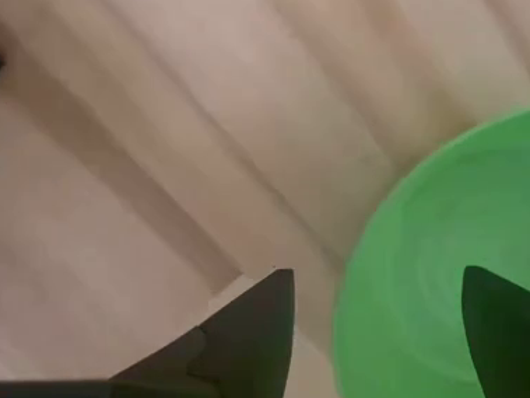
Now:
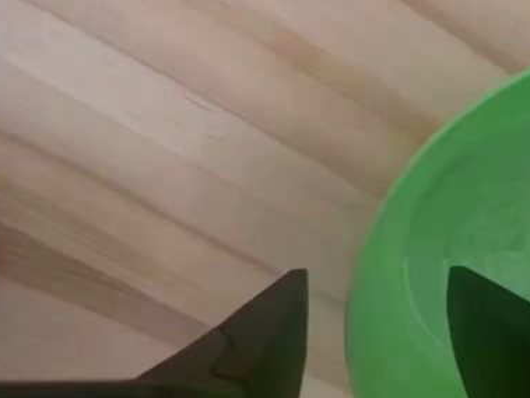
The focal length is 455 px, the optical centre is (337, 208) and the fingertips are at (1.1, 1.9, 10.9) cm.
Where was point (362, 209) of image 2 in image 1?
[379, 173]
